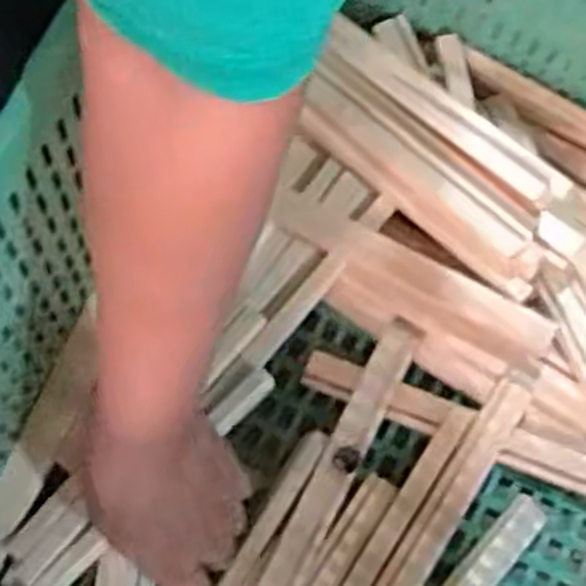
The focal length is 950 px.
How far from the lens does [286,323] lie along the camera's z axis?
2.095 feet

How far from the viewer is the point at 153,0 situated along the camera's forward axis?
0.933 feet

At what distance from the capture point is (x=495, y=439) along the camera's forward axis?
0.632 meters

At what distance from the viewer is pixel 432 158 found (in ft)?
2.110

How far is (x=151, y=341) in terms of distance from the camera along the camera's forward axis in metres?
0.411

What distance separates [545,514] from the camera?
2.126 ft

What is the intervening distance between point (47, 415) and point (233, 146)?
0.343 meters

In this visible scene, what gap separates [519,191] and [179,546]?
0.311m

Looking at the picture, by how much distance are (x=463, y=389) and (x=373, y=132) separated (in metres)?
0.189

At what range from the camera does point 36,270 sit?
1.628 feet

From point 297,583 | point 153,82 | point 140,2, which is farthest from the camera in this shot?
point 297,583

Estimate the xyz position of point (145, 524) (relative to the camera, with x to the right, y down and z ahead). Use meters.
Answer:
(-0.081, 0.126, 0.513)

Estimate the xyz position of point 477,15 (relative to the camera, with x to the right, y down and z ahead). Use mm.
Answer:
(128, -193, 673)

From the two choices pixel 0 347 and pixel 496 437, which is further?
pixel 496 437

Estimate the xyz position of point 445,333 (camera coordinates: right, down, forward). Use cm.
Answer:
(10.5, 2.8, 66.1)

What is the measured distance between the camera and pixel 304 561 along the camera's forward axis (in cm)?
60.8

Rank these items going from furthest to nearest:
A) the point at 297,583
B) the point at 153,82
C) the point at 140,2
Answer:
the point at 297,583 → the point at 153,82 → the point at 140,2

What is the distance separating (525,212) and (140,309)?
1.033 feet

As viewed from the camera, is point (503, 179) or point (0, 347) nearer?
point (0, 347)

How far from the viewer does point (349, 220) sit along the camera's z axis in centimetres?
66.3

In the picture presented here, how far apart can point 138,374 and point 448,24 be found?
0.391 meters

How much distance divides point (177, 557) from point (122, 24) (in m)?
0.328
